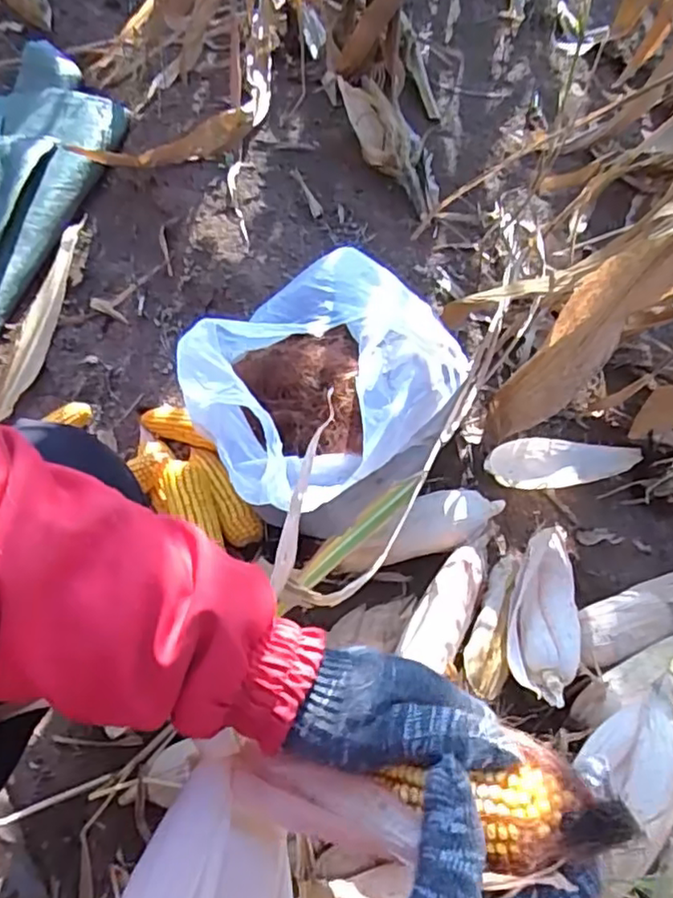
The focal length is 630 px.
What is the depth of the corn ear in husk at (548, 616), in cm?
65.7
